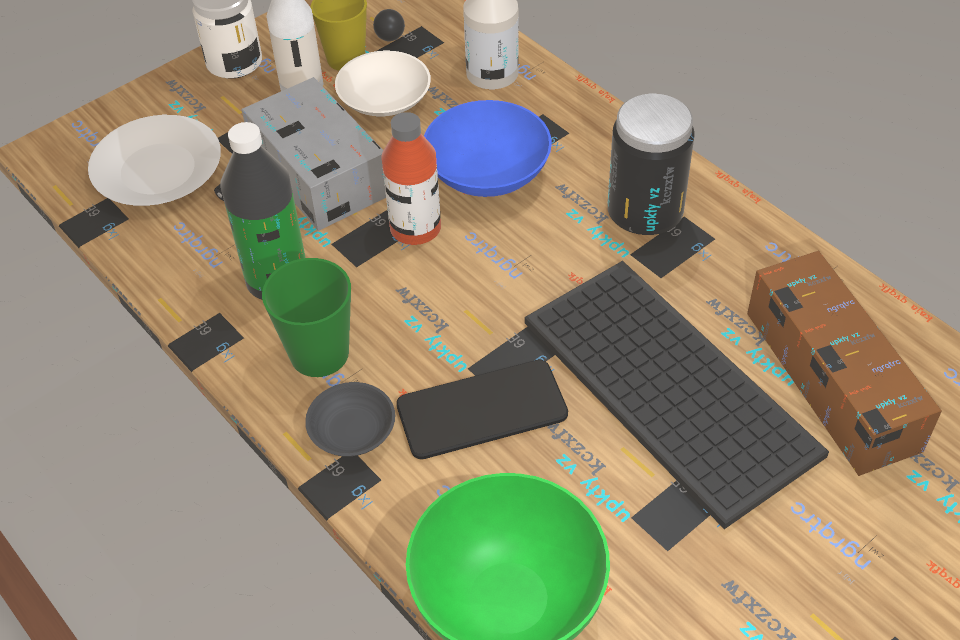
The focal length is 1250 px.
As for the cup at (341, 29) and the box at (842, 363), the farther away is the cup.
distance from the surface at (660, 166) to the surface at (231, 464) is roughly 1.0 metres
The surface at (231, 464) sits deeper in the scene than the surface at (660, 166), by 0.7 metres.
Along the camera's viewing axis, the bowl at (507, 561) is 1.1 metres out.
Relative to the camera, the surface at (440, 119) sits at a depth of 1.4 metres.
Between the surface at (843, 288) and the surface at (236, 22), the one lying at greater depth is the surface at (236, 22).
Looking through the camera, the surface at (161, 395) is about 2.0 metres away.
